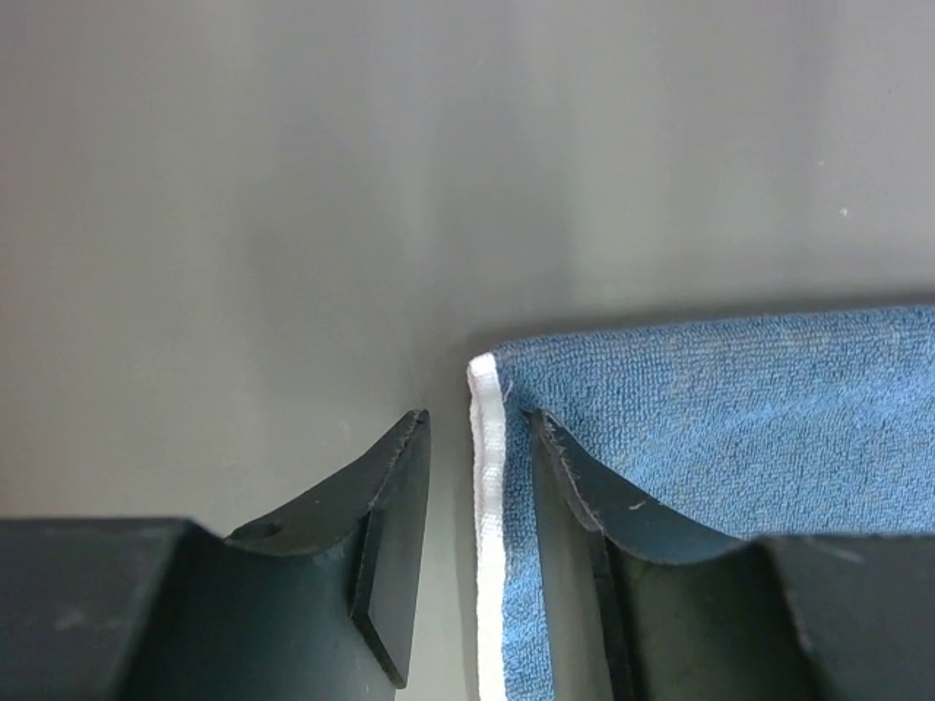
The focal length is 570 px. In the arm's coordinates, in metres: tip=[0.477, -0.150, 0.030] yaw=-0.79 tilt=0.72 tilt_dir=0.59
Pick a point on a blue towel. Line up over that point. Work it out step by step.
Blue towel: at (761, 424)
Where the gripper would land: (478, 424)
Error right in the picture ≈ 0.078 m
Error up in the picture ≈ -0.002 m
Picture right, in the arm's axes = (cos(yaw), sin(yaw)) = (cos(-0.79), sin(-0.79)) = (0.704, -0.710)
Picture up, in the arm's axes = (-sin(yaw), cos(yaw)) = (0.710, 0.704)
Move = error right * picture right + error up * picture up = 0.078 * (0.704, -0.710) + (-0.002) * (0.710, 0.704) = (0.053, -0.057) m
New position = tip + move = (0.477, -0.150) + (0.053, -0.057) = (0.530, -0.207) m
Distance to move = sqrt(0.053^2 + (-0.057)^2) = 0.078 m
Lined up before moving (within 0.02 m)? 0.078 >= 0.02, so no
